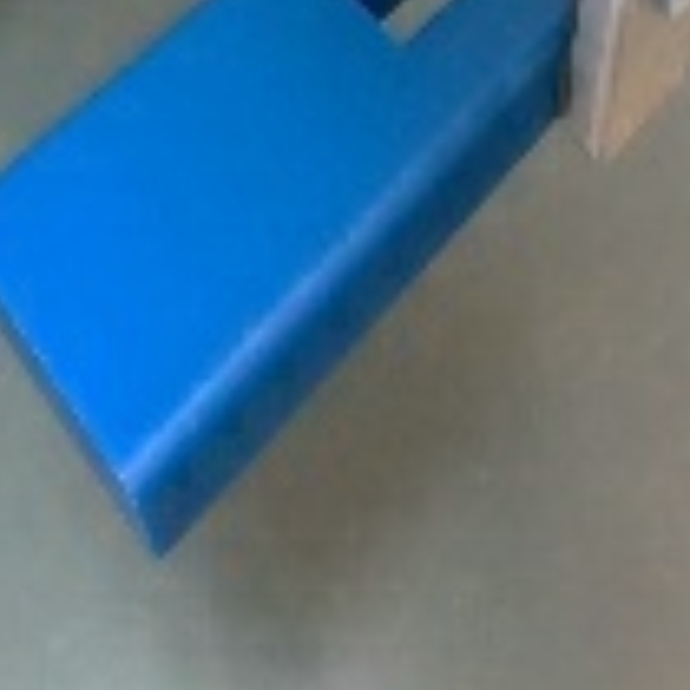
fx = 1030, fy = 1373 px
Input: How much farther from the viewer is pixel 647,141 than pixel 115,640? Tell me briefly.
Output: It's 0.031 m farther away.
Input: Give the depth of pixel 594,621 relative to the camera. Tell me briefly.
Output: Around 0.171 m.
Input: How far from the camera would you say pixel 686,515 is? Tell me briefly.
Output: Estimated at 0.177 m.
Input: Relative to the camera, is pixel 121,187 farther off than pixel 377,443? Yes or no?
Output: no
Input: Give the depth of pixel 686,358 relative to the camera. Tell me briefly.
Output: 0.188 m, roughly.
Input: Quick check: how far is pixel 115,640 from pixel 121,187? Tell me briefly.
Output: Straight line: 0.074 m.
